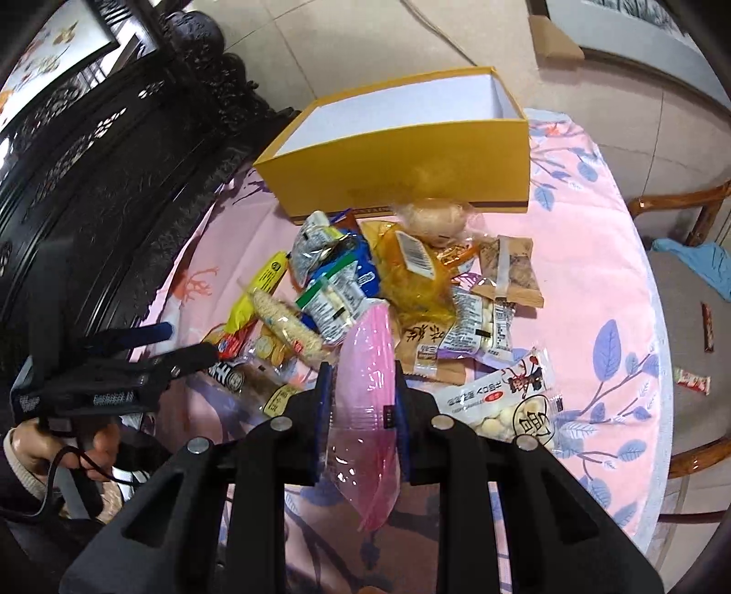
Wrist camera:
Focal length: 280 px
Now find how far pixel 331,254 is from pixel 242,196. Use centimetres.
About 42.2 centimetres apart.
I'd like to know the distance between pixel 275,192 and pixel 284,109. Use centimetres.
It's about 30.0 centimetres.
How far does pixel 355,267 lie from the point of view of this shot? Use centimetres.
Approximately 24.9 centimetres.
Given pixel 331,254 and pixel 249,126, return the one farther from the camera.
I'd go with pixel 249,126.
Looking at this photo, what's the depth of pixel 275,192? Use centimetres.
Approximately 35.4 centimetres.
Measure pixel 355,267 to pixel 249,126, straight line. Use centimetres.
About 51.1 centimetres.
